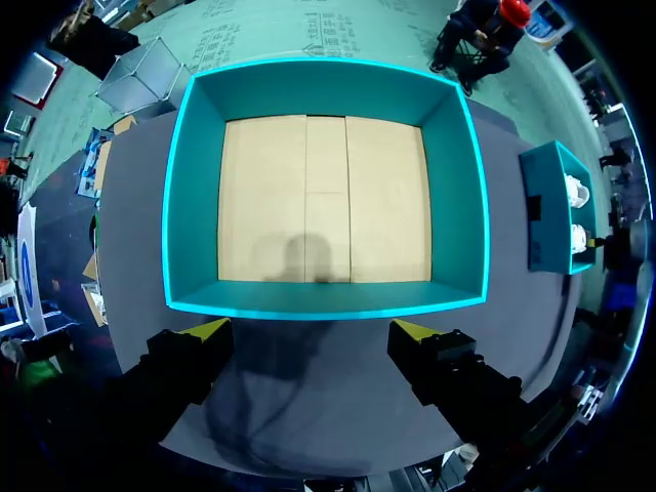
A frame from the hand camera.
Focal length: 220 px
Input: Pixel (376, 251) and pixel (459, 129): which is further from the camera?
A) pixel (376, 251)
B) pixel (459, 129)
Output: A
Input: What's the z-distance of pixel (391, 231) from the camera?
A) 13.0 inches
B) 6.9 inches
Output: A
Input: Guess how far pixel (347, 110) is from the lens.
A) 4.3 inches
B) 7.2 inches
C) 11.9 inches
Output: C
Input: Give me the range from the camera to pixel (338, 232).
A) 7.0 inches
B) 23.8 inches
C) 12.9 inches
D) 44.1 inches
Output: C
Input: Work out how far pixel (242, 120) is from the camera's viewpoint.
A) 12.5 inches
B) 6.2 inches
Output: A
